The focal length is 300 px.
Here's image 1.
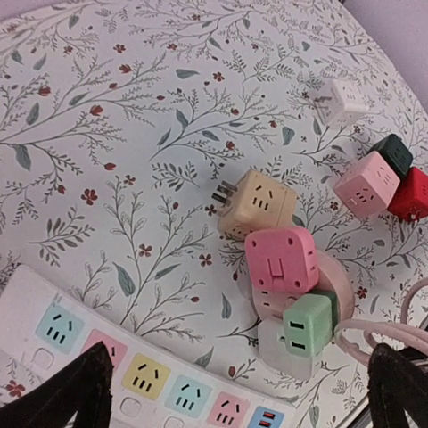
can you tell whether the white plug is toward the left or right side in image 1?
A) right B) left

A

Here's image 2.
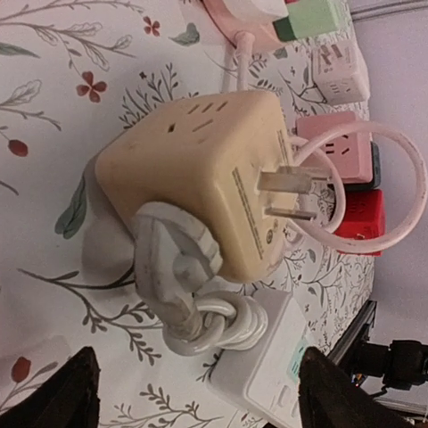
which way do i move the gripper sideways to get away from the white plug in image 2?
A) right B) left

B

